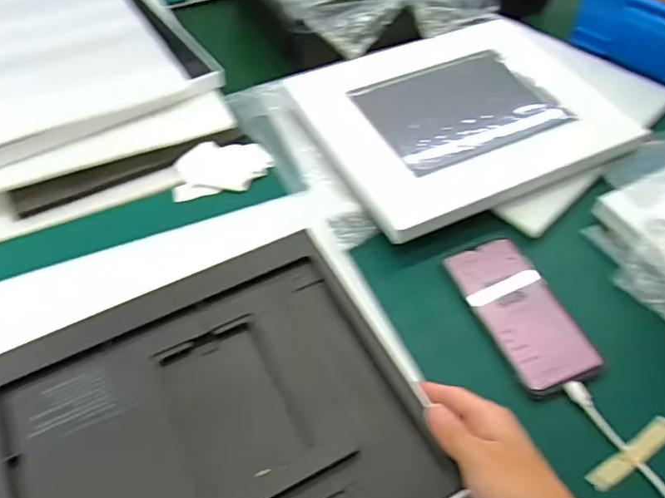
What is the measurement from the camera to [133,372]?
0.423 metres

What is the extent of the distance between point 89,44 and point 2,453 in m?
0.435

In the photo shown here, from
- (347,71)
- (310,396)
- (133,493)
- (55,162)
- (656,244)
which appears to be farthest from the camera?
(347,71)

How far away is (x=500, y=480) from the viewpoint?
334 millimetres

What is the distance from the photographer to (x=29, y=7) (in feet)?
2.221

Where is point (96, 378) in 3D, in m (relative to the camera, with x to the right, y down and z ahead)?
(-0.173, 0.095, 0.422)

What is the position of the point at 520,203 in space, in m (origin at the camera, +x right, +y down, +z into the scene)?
(0.180, -0.044, 0.549)

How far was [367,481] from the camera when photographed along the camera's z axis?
1.240ft

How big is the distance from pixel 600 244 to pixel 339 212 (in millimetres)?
247

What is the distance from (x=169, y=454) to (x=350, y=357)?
0.472 ft

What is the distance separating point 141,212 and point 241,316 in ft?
0.619

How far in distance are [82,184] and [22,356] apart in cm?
20.5

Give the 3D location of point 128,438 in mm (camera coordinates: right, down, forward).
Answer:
(-140, 130, 395)

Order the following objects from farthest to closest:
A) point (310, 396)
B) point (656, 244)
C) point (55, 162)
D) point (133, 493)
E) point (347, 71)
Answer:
point (347, 71) > point (55, 162) > point (656, 244) > point (310, 396) > point (133, 493)

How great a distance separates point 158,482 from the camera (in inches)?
14.92

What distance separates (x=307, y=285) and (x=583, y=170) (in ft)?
1.003

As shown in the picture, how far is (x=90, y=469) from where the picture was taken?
0.383m

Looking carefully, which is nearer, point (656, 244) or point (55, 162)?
point (656, 244)

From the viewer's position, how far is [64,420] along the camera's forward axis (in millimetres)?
402

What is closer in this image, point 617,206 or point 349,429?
point 349,429

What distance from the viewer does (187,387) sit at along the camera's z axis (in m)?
0.418

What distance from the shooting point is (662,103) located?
2.136ft

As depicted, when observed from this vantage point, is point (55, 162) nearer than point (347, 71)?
Yes
